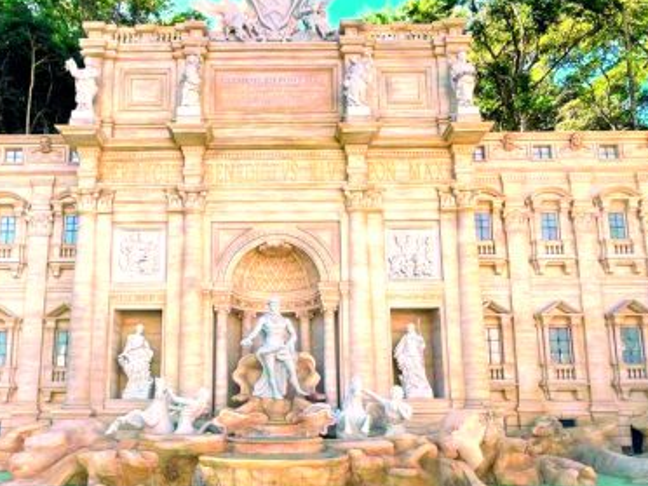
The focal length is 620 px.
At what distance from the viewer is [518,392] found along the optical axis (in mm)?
18486

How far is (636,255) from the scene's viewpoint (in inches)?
777

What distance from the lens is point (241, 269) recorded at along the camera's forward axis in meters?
18.7

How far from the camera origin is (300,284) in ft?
62.9

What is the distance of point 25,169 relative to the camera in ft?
61.7

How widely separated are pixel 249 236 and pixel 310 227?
71.4 inches

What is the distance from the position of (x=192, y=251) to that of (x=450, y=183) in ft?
25.7

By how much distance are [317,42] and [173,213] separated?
6.99m

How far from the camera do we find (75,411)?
53.1 ft

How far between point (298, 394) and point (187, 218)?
5.94m

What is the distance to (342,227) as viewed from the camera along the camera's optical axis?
18.3 metres

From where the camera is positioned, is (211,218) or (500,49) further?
(500,49)

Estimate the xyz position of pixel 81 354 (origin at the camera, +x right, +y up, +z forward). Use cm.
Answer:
(-671, -307, 1665)

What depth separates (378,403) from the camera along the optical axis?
15785 mm

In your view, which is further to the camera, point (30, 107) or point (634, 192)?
point (30, 107)

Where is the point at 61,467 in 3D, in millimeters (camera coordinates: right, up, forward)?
(-5487, -4699, 12591)

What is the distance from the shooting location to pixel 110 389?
17.0 m

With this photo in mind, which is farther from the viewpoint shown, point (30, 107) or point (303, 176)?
point (30, 107)

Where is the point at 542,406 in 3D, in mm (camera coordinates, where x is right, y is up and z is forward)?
(6187, -4673, 18318)

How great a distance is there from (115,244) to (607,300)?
14.8 metres

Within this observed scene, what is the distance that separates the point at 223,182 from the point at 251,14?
229 inches
